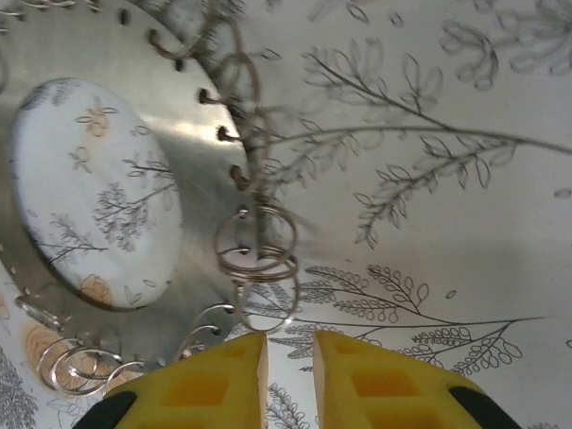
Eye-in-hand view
Query: How far is the point at 394,377 from me, looking through this camera in inches? A rough figure will do.
Result: approx. 3 in
Query: From where this photo was taken, how far away is the point at 379,364 in inches? A rough figure will do.
Result: approx. 3 in
Query: Looking at this photo, what's the depth of the point at 482,151 in inches? A rough figure will do.
Result: approx. 3 in
